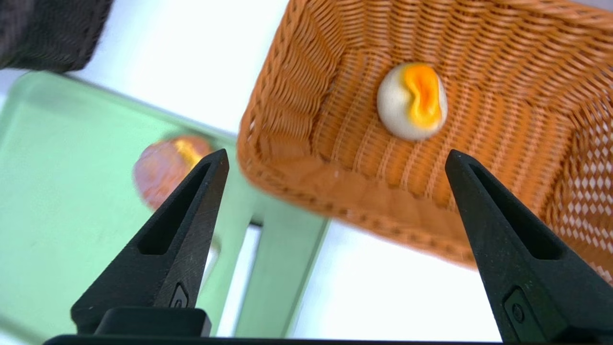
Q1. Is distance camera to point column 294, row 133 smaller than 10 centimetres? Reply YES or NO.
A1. NO.

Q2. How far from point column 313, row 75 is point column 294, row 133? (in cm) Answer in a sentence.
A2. I'd say 5.5 centimetres.

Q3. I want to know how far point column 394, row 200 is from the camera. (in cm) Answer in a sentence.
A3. The camera is 25.9 centimetres from point column 394, row 200.

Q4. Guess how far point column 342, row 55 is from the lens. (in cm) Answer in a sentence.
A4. The camera is 30.7 centimetres from point column 342, row 55.

